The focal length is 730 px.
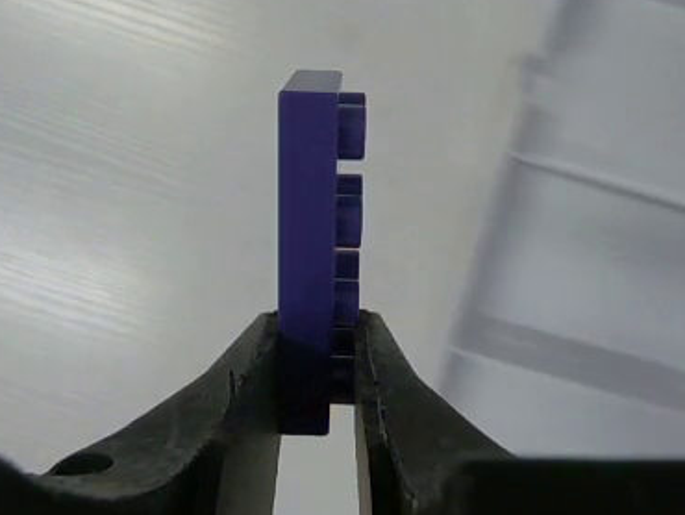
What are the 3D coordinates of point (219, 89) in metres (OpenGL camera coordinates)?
(-0.053, 0.072, -0.310)

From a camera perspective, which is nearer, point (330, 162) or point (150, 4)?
point (330, 162)

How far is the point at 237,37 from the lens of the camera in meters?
0.306

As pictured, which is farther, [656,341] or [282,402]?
[656,341]

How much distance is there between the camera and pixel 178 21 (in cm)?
30.6

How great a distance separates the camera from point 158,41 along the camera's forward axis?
30.8 cm

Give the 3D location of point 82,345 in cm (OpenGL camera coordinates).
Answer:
(-11.9, -4.0, -33.2)

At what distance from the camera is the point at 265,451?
0.108 metres

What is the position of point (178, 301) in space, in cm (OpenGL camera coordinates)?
(-7.3, -1.9, -32.6)

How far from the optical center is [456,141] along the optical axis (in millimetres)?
309

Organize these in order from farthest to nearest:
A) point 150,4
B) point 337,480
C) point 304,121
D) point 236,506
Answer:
point 337,480 > point 150,4 > point 304,121 > point 236,506

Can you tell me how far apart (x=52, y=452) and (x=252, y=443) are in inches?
11.22

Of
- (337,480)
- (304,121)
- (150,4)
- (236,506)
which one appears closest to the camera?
(236,506)

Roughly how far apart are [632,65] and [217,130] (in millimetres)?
176

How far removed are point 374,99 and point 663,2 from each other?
12.5 centimetres

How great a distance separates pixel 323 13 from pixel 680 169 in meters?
0.164

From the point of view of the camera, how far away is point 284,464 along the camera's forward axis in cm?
33.7

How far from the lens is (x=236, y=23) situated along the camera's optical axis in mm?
305

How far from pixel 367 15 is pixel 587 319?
16.0 cm

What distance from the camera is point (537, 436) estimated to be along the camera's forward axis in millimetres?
324

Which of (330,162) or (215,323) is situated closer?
(330,162)

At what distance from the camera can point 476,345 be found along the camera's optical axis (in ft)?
1.048

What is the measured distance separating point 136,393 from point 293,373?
22.7 cm
